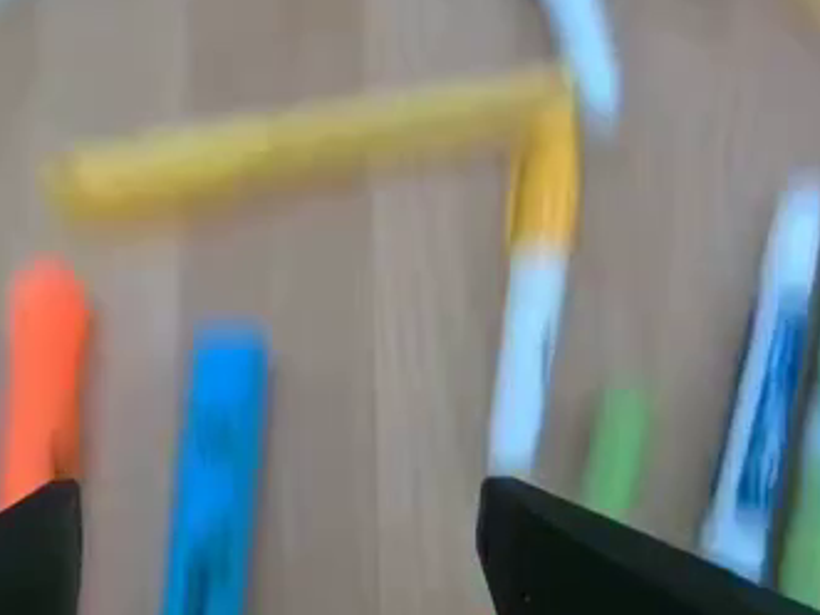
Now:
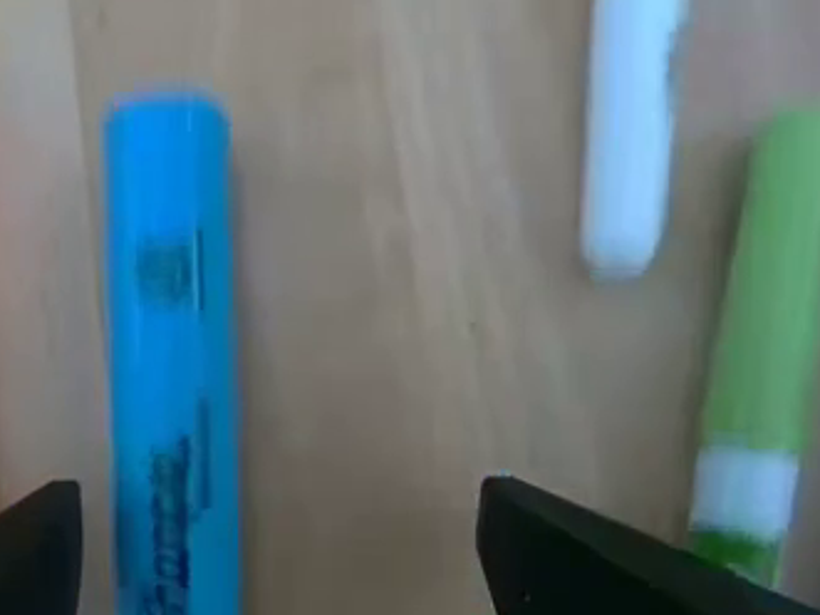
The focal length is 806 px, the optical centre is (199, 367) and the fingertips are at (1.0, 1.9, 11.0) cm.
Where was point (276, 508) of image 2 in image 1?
[271, 611]
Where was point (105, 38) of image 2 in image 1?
[198, 289]
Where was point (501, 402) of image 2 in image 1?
[428, 556]
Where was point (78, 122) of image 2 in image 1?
[175, 343]
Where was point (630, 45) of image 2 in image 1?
[526, 333]
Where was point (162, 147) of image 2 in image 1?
[226, 359]
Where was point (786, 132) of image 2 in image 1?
[614, 396]
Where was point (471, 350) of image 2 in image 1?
[411, 522]
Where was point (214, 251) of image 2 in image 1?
[249, 431]
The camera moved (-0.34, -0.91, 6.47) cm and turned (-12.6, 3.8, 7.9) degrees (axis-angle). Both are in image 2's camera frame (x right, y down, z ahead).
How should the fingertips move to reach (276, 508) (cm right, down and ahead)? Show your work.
Match in image 1: (271, 611)
Lens distortion: small
With the camera's turn undone = (271, 611) rotated by (12.6, -3.8, -7.9) degrees = (235, 419)
Shift in y = 419 − 508 = -89 px
Pixels from centre = 419 − 367 = 52 px
Depth = (focal length × move down − pixels from centre × move ahead) / shift = (806 × (-0.91) − 52 × 6.47) / (-89) = (-733.46 − 336.44) / (-89) = -1069.9 / (-89) = 12.0 cm
Right of the camera = (x − centre x) × depth / focal length = (276 − 199) × 12.0 / 806 = 1.1 cm
Down from the camera = (y − centre y) × depth / focal length = (508 − 367) × 12.0 / 806 = 2.1 cm
Offset = (right, down, depth) − fingertips = (1.1, 2.1, 12.0) − (1.0, 1.9, 11.0) = (0.1, 0.2, 1.0) cm
Between the fingers? maybe
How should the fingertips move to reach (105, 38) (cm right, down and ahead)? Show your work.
Match in image 1: (198, 289)
Lens distortion: small
With the camera's turn undone = (198, 289) rotated by (12.6, -3.8, -7.9) degrees = (119, 108)
Shift in y = 108 − 38 = 70 px
Pixels from centre = 108 − 367 = -259 px
Depth = (focal length × move down − pixels from centre × move ahead) / shift = (806 × (-0.91) − (-259) × 6.47) / 70 = (-733.46 − (-1675.73)) / 70 = 942.27 / 70 = 13.5 cm
Right of the camera = (x − centre x) × depth / focal length = (105 − 199) × 13.5 / 806 = -1.6 cm
Down from the camera = (y − centre y) × depth / focal length = (38 − 367) × 13.5 / 806 = -5.5 cm
Offset = (right, down, depth) − fingertips = (-1.6, -5.5, 13.5) − (1.0, 1.9, 11.0) = (-2.6, -7.4, 2.5) cm
Between the fingers? no
